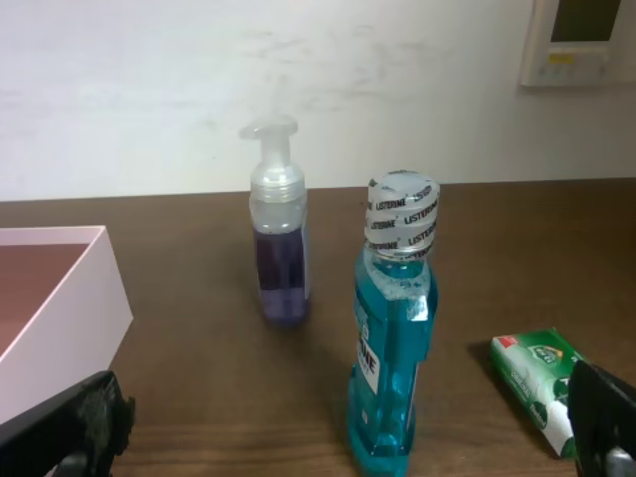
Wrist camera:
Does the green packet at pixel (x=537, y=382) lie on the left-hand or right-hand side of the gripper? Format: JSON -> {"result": "right"}
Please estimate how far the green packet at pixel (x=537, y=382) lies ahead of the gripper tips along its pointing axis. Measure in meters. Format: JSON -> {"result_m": 0.142}
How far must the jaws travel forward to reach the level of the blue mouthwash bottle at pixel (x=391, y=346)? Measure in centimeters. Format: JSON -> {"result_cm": 8.6}
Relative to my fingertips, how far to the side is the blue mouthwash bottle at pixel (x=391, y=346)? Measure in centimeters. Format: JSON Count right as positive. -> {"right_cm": 2.9}
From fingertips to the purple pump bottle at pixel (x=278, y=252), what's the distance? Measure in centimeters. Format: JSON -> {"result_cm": 24.4}
